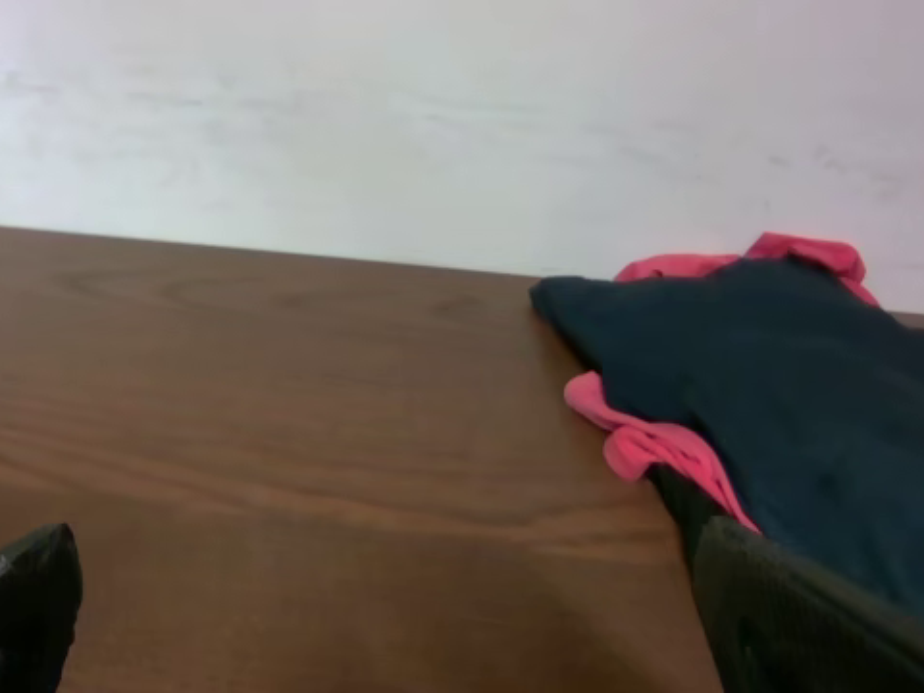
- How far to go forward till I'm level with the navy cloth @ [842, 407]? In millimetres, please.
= 240
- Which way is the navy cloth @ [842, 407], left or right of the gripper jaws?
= right
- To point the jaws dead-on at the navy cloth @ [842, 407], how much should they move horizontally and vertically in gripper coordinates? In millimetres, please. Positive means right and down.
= (265, 111)
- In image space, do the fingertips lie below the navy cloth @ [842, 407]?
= yes
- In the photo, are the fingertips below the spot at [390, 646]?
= no
